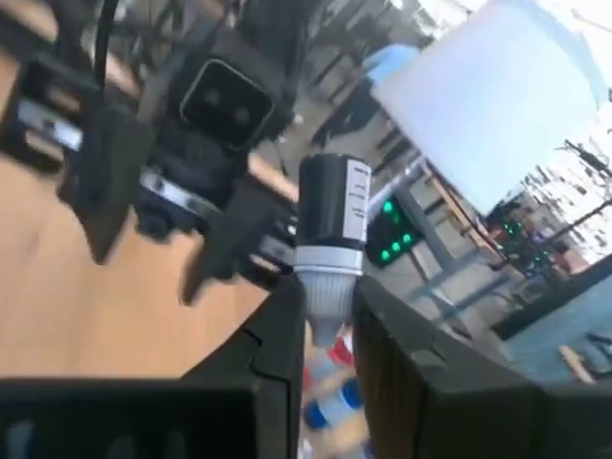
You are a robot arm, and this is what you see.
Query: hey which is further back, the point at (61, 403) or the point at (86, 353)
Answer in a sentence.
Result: Comparing the point at (86, 353) and the point at (61, 403), the more distant object is the point at (86, 353).
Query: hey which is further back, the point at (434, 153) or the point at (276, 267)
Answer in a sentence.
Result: Comparing the point at (276, 267) and the point at (434, 153), the more distant object is the point at (434, 153).
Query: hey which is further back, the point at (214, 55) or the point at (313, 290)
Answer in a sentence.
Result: Comparing the point at (313, 290) and the point at (214, 55), the more distant object is the point at (214, 55).
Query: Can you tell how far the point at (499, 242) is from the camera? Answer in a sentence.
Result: The point at (499, 242) appears at a camera distance of 249.8 cm.
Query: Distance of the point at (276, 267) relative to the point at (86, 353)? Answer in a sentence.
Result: Taking depth into account, the point at (86, 353) and the point at (276, 267) are 19.9 cm apart.
